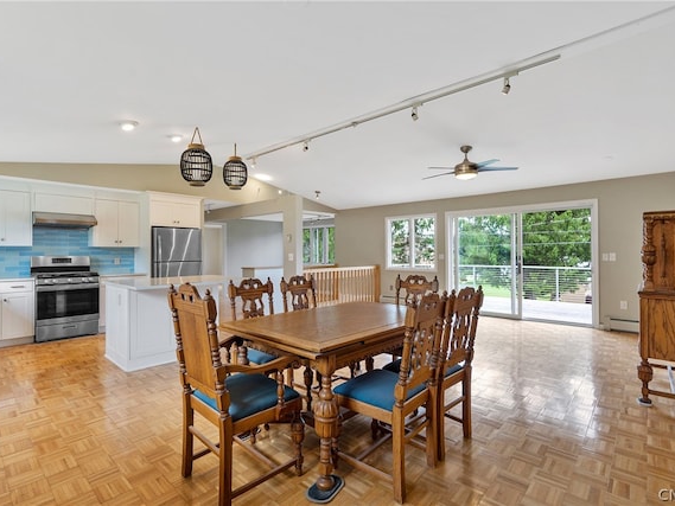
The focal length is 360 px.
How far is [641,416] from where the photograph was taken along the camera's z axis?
266 centimetres

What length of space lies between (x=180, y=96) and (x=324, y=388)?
8.79ft

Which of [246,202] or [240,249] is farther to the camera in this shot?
[240,249]

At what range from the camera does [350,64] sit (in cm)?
265

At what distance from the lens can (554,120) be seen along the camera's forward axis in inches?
146

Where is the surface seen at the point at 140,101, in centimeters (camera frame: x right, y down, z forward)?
(-169, -130, 301)

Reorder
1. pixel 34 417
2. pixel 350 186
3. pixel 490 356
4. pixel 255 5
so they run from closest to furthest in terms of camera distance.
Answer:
pixel 255 5 < pixel 34 417 < pixel 490 356 < pixel 350 186

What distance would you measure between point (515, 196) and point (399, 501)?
5.60 metres

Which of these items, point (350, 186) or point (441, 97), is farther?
point (350, 186)

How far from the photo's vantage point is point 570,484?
1897 mm

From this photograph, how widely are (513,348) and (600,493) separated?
8.97 feet

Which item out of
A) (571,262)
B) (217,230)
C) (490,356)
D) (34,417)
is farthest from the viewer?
(217,230)

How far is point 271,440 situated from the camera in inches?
91.3

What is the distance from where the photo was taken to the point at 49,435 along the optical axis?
2317 mm

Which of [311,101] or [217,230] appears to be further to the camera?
[217,230]

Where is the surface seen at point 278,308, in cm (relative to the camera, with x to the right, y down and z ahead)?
(-125, 116, 744)

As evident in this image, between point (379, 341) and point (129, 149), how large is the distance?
4279 millimetres

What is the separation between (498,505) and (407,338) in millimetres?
931

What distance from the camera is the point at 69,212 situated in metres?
5.01

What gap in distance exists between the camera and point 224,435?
5.21ft

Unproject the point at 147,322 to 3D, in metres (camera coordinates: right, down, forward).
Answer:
(-2.00, 0.73, 3.68)

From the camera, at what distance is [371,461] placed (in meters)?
2.09

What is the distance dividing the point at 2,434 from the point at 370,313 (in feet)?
8.61
